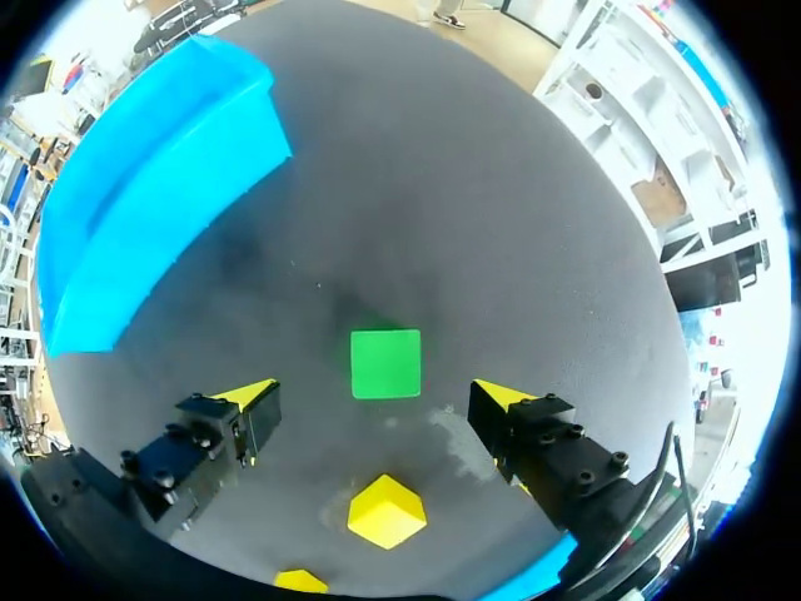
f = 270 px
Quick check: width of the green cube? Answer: around 0.029 meters
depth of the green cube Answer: around 0.107 meters
